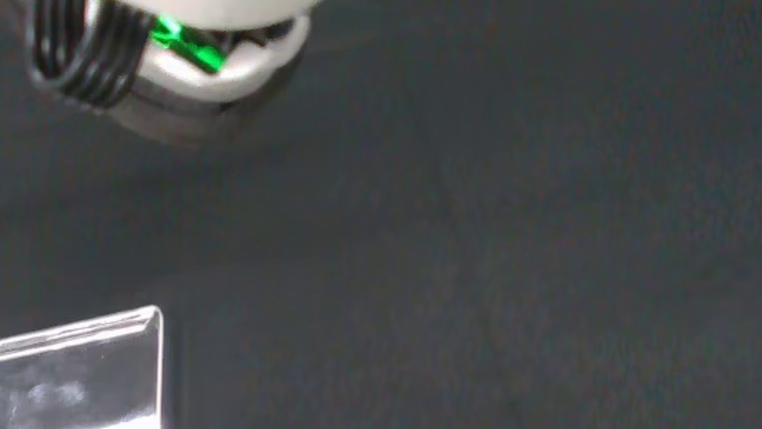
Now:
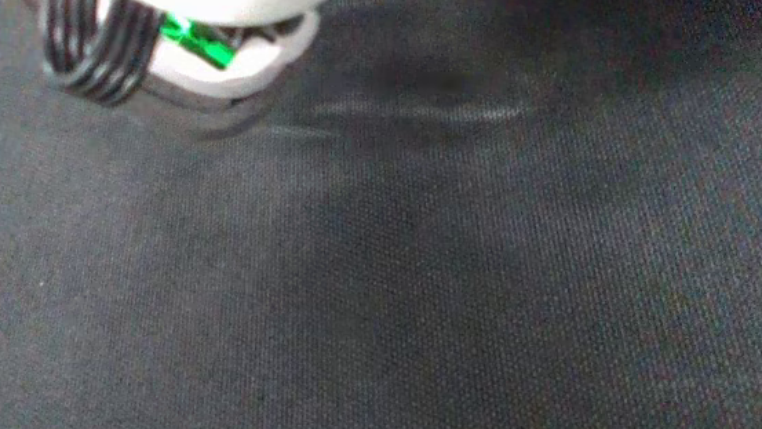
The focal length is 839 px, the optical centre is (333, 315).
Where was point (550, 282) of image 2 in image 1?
out of view
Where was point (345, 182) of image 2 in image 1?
[470, 405]
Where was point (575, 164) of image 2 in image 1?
[566, 398]
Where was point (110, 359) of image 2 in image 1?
out of view
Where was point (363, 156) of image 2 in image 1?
[475, 394]
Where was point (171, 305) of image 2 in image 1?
out of view
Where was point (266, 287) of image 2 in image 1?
out of view
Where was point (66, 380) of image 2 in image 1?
out of view
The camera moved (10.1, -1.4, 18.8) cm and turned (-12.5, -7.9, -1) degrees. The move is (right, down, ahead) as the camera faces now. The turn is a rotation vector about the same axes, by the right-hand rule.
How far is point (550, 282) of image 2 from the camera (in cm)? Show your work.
Same point in image 1: out of view, so can't triangulate
Estimated depth ≈ 12.3 cm
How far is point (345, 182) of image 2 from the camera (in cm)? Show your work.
Same point in image 1: (470, 405)
Lens distortion: small
Without the rotation = (470, 405) rotated by (12.5, 7.9, 1) degrees = (593, 224)
Parallax in x = 593 − 345 = 248 px
Pixels from centre = 593 − 333 = 260 px
Depth = (focal length × move right − pixels from centre × move ahead) ÷ parallax = (839 × 10.1 − 260 × 18.8) ÷ 248 = (8473.9 − 4888) ÷ 248 = 3585.9 ÷ 248 = 14.5 cm
